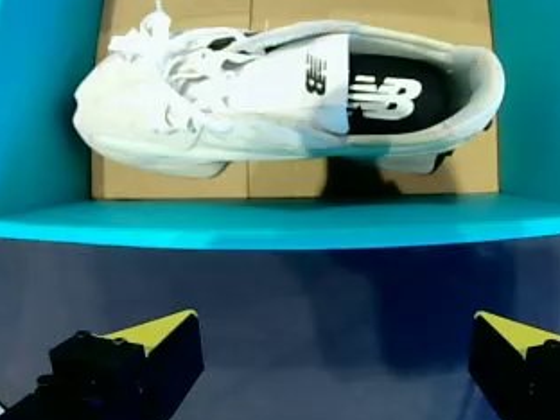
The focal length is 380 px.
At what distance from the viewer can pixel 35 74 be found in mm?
218

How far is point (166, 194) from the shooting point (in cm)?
30.3

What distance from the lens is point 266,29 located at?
0.927 ft

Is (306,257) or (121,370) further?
(306,257)

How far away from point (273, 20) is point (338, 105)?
5.99 inches

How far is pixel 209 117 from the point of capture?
7.74 inches

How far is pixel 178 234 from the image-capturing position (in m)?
0.17

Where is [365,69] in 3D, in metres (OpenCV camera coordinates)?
(0.056, -0.094, 0.236)

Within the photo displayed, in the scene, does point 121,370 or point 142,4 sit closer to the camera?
point 121,370

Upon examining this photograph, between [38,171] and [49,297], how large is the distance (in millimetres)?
165

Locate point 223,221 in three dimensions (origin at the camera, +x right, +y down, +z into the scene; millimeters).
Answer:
(-29, 6, 190)

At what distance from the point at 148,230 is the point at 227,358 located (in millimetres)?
198

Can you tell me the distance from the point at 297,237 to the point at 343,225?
0.02 m

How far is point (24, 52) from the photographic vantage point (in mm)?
200

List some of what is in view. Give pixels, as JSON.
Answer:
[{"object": "shoebox", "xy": [277, 221]}]

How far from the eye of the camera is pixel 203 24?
0.936 feet

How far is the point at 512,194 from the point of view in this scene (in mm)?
260

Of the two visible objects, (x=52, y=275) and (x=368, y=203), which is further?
(x=52, y=275)
